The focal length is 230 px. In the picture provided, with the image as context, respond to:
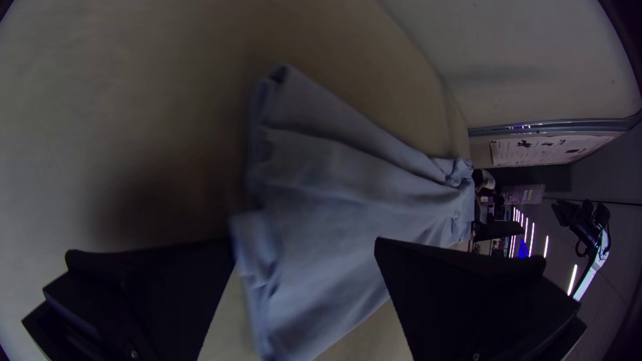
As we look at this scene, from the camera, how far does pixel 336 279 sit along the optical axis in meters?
0.152

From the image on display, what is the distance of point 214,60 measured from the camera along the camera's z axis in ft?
0.351

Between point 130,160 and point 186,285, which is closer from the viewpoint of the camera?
point 186,285

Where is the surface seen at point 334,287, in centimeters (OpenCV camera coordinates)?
(1.9, 7.4, 15.2)

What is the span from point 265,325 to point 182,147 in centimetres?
11.4

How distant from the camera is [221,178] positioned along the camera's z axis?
116mm

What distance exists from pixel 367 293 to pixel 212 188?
6.04 inches

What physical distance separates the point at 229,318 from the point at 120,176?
9.7 centimetres

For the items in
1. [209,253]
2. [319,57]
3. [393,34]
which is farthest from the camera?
[393,34]

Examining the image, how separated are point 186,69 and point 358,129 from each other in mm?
128

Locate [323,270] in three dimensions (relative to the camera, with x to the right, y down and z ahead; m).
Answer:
(0.011, 0.056, 0.142)

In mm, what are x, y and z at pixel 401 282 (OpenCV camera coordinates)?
(37, 39, 79)

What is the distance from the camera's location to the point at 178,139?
0.321ft

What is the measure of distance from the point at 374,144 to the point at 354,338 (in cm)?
19.7

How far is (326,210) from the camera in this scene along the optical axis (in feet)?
0.466

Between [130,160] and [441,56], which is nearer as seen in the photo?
[130,160]

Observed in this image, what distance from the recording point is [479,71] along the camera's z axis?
415 mm

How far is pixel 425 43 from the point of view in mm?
364

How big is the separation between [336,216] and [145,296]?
4.76 inches

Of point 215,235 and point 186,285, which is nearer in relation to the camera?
point 186,285

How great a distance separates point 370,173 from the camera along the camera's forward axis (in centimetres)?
17.3

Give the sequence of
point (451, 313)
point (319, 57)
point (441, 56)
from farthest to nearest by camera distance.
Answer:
point (441, 56) → point (319, 57) → point (451, 313)

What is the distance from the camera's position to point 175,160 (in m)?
0.098
